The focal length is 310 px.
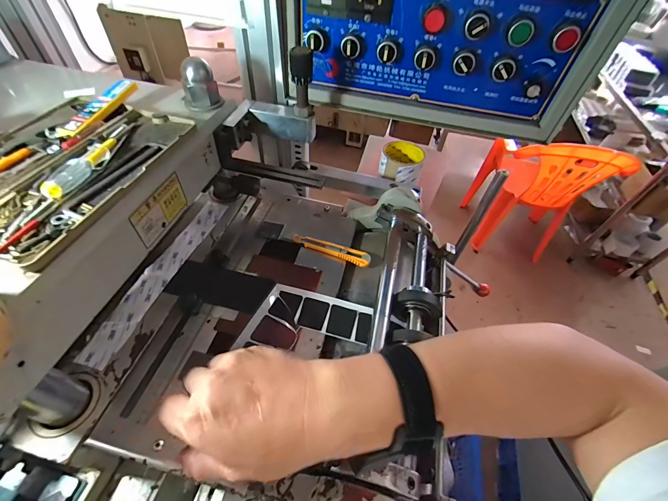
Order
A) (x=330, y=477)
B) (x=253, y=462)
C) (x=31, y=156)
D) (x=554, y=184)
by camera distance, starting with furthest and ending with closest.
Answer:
1. (x=554, y=184)
2. (x=31, y=156)
3. (x=330, y=477)
4. (x=253, y=462)

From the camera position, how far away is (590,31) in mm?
382

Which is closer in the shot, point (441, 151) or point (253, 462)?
point (253, 462)

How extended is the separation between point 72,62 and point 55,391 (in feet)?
2.091

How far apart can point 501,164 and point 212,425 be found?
6.085 ft

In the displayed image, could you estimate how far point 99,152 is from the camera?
339mm

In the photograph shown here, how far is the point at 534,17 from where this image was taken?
0.382 m

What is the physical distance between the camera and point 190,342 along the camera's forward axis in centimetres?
39.2

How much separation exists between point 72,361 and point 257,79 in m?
0.479

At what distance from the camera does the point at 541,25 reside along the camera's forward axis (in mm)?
386

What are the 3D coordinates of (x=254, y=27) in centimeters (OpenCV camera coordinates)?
(-11.8, -33.2, 45.6)

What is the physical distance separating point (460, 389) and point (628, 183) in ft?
6.625

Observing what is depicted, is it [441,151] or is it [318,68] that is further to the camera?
[441,151]

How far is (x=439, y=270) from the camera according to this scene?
20.58 inches

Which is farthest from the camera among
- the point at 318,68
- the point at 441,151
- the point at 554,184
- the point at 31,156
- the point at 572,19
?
the point at 441,151

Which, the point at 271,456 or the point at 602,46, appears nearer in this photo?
the point at 271,456

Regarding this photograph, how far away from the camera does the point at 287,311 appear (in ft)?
1.336

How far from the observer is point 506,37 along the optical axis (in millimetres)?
402

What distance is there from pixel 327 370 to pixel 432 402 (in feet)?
0.241

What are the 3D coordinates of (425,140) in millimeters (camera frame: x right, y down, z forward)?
(748, -898, 2500)

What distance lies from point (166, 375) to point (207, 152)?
0.294 metres

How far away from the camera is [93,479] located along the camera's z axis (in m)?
0.355

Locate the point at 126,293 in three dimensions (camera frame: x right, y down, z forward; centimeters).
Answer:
(-28.4, 5.8, 42.1)
